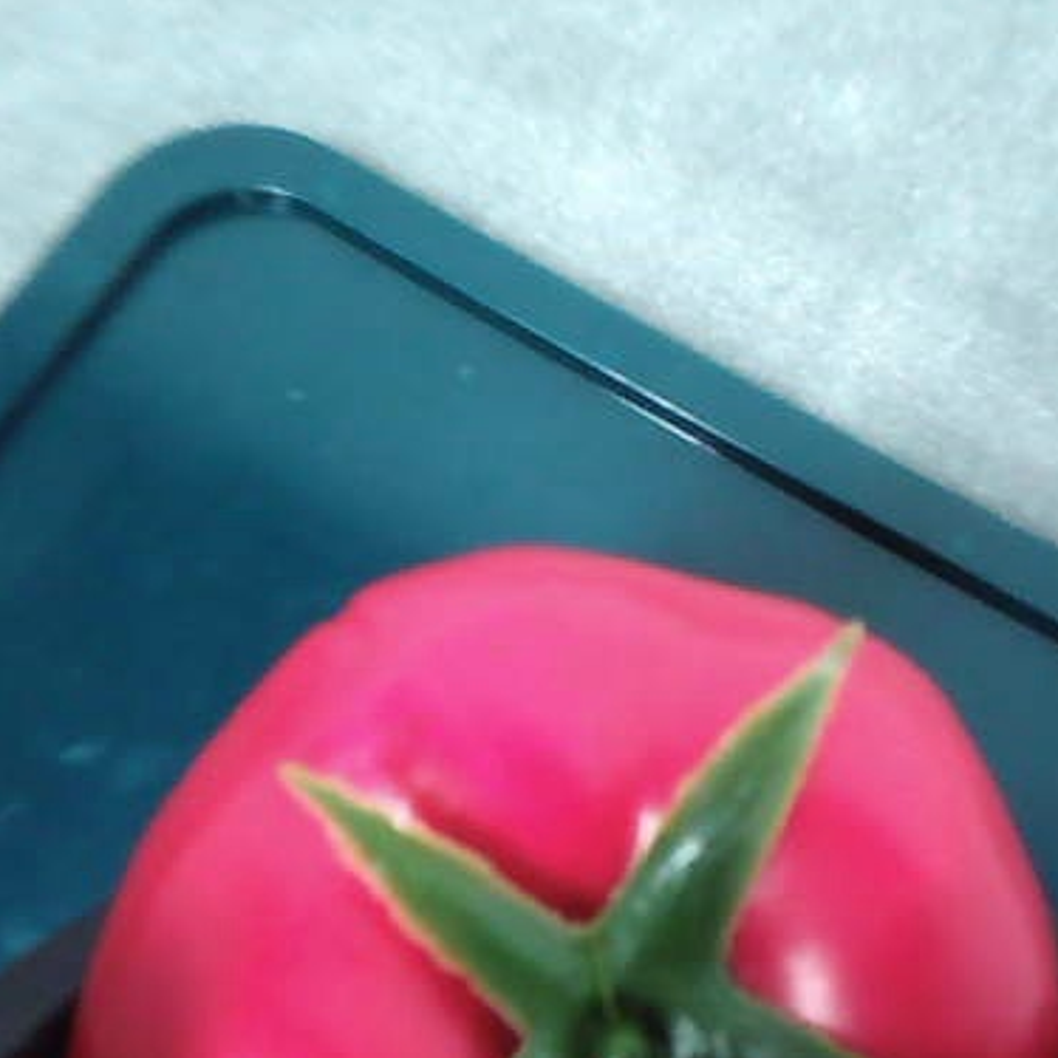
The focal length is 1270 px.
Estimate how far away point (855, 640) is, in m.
0.089
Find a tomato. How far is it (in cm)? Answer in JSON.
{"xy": [287, 1045], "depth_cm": 7.2}
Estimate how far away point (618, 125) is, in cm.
20.3
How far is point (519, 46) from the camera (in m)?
0.208
